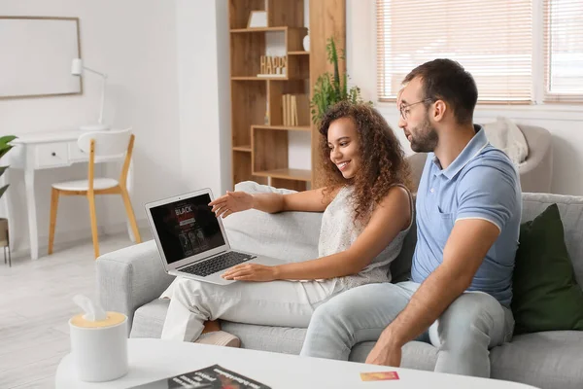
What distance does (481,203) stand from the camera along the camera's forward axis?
2035mm

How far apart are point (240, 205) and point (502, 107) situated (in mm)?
2718

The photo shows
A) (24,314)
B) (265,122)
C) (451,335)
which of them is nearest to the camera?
(451,335)

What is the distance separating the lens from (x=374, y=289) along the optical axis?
221cm

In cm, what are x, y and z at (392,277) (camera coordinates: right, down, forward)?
(33, 27, 260)

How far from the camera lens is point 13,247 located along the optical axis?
5.47 m

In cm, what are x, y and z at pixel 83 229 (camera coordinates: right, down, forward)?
(-153, 25, 591)

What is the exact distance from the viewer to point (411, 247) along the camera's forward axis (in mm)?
2586

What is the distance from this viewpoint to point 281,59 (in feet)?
19.3

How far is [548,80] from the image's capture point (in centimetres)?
482

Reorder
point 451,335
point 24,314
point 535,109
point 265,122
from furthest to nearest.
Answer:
point 265,122
point 535,109
point 24,314
point 451,335

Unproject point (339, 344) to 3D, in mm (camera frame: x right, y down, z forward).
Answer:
(126, 392, 2102)

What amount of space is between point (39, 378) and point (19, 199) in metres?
2.62

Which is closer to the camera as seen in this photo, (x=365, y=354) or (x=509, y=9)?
(x=365, y=354)

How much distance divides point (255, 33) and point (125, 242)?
1889 mm

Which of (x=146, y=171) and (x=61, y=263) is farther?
(x=146, y=171)

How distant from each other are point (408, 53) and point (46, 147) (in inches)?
97.1

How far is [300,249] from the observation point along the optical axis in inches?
109

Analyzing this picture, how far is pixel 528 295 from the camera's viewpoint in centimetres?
225

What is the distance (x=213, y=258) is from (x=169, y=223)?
7.6 inches

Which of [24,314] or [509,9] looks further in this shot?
[509,9]

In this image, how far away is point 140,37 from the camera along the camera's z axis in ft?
20.1

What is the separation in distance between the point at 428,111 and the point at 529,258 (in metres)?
0.51
